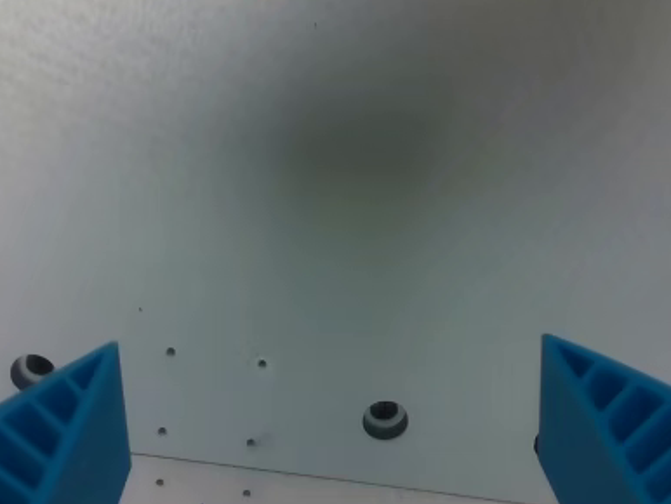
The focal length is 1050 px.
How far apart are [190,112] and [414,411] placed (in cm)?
11.5

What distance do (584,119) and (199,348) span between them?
12.9cm

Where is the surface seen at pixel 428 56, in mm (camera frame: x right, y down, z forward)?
(25, -52, 281)

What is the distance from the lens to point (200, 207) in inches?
11.67

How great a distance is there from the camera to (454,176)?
0.29 metres

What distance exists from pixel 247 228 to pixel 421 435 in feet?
0.29

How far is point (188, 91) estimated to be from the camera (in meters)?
0.28

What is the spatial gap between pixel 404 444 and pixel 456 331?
0.04 m

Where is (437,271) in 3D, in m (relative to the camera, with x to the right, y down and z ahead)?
(0.030, 0.006, 0.306)

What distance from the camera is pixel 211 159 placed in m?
0.29

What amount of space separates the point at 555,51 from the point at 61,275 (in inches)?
5.95

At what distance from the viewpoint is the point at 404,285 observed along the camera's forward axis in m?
0.31

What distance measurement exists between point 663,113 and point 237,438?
0.16m

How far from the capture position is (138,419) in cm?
32.3

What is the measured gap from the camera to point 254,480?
334 mm

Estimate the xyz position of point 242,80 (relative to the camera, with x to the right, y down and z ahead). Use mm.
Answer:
(-25, -46, 283)

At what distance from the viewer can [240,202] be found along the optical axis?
0.30m

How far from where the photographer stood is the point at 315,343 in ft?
1.03
